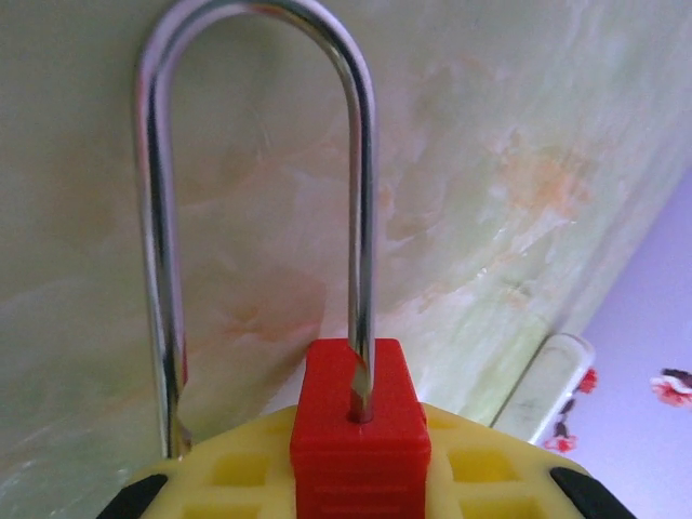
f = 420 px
Q1. Work out how far left or right the shackle is from the claw.
A1. 32mm left, more or less.

Q2. Straight-line distance, gripper fingertips to the padlock?
A2. It measures 34mm.

Q3. Find how much the shackle is above or below the end effector axis, per the wrist camera.
A3. Estimate: 23mm up.

